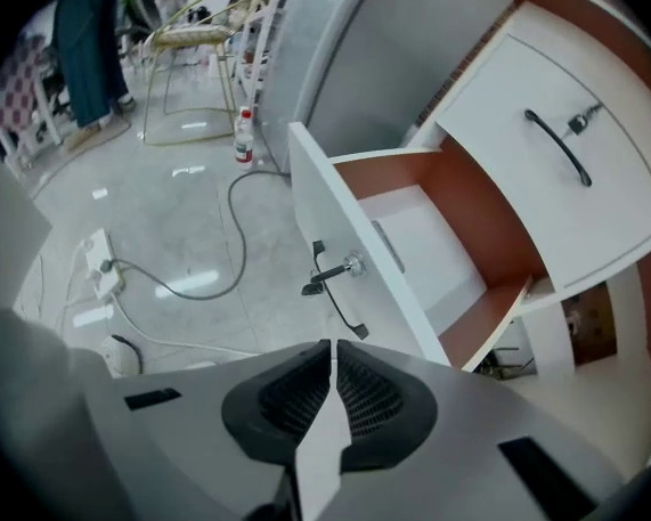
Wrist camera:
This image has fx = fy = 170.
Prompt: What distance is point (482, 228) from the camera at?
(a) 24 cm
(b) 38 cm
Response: (a)

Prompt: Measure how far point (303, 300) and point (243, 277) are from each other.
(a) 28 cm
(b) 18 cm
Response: (b)

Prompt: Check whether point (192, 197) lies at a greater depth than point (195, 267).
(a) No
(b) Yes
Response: (b)

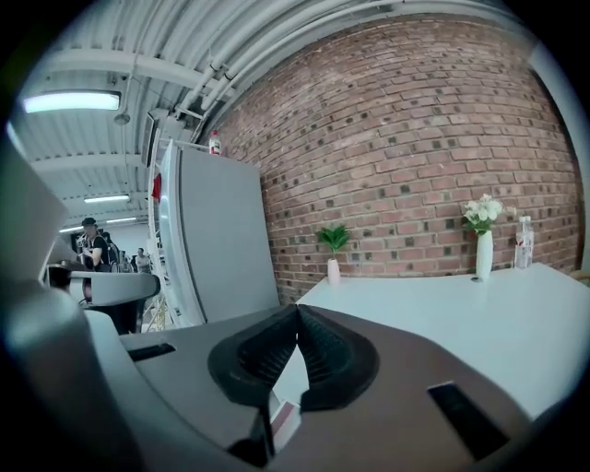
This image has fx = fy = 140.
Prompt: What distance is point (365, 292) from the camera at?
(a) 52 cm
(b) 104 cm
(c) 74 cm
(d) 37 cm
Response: (a)

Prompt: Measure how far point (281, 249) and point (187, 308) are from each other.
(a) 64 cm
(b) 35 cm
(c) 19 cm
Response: (a)

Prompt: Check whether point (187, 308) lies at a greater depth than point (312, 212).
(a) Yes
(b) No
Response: (b)

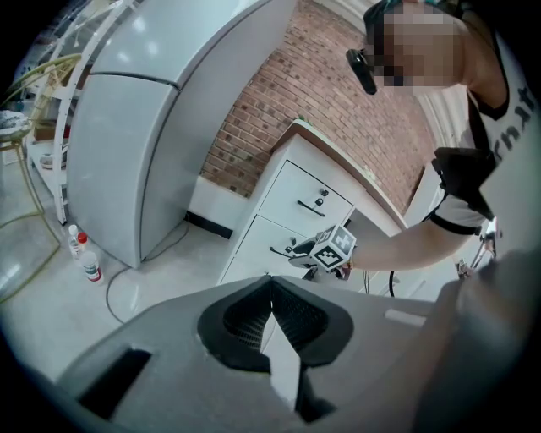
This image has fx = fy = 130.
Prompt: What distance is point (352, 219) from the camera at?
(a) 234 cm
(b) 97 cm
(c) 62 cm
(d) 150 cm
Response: (b)

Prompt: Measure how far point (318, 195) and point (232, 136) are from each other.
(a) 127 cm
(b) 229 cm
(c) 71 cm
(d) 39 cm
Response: (c)

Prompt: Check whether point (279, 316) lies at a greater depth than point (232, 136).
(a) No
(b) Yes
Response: (a)

